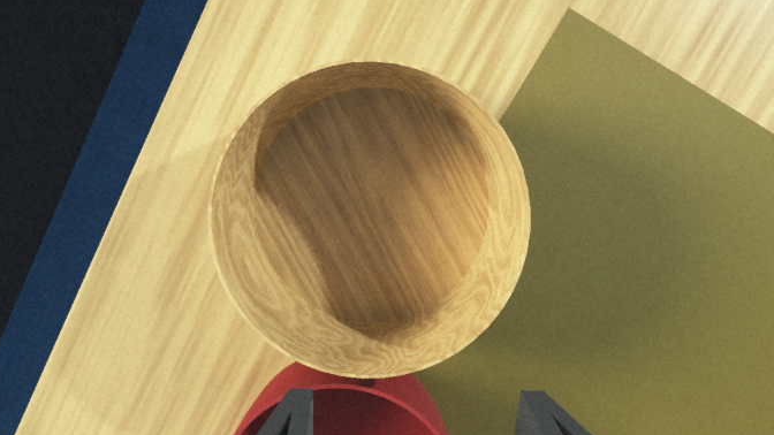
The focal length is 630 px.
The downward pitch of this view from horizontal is 84°.
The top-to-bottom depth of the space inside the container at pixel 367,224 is 69 mm.
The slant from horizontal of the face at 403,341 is 87°.
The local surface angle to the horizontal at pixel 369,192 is 0°.
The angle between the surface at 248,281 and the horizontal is 88°.
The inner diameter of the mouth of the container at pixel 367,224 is 127 mm.
